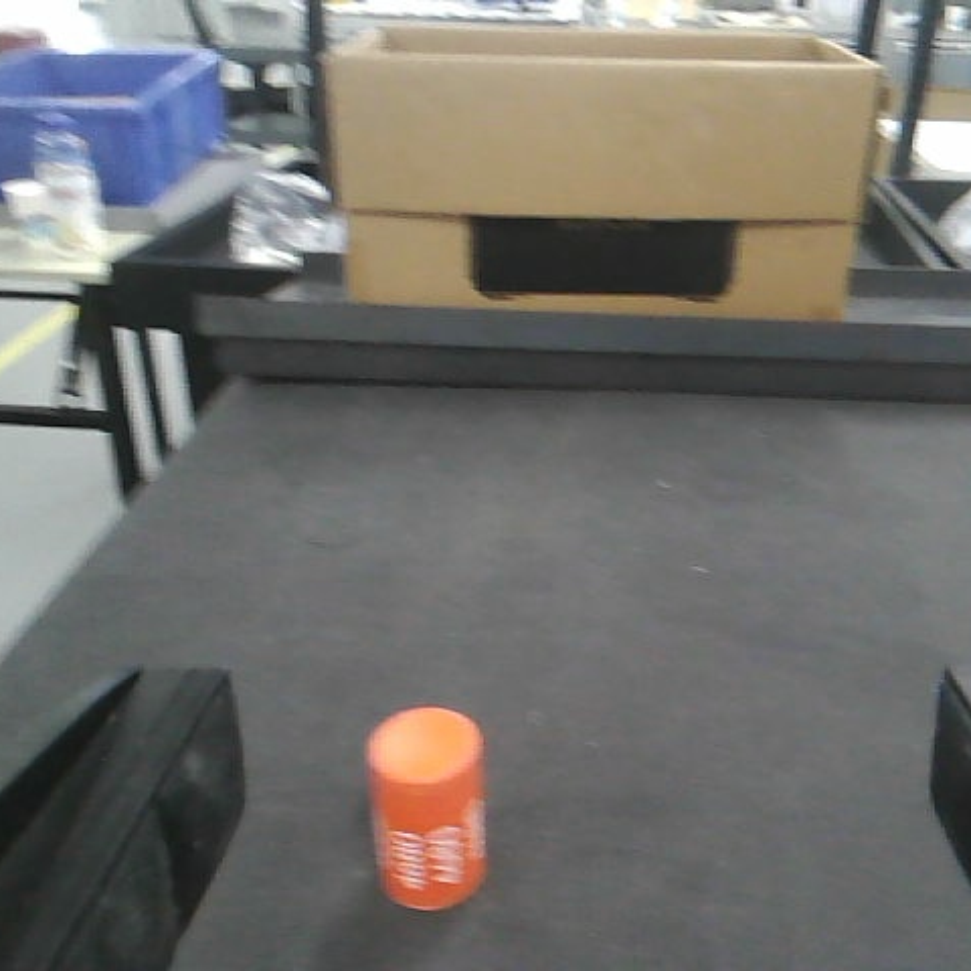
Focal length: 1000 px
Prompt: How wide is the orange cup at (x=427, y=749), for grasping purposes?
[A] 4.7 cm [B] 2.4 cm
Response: A

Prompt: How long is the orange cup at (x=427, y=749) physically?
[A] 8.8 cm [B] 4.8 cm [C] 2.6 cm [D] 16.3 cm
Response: A

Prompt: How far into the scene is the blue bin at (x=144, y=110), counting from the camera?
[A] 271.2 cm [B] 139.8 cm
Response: B

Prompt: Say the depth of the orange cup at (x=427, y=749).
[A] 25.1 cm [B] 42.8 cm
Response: B

